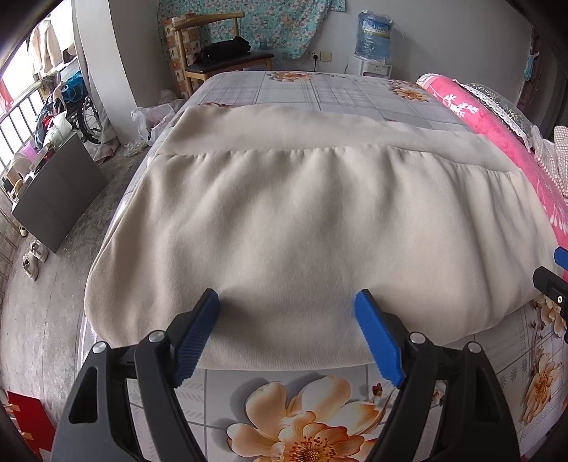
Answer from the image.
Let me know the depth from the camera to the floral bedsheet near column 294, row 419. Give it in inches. approximately 4 inches
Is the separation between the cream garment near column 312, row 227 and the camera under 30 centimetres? yes
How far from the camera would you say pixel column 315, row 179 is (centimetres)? approximately 14 centimetres
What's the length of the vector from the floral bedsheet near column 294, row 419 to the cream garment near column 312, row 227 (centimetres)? approximately 11 centimetres
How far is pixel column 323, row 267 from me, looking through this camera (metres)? approximately 0.12 metres
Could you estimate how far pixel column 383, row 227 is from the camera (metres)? approximately 0.12 metres
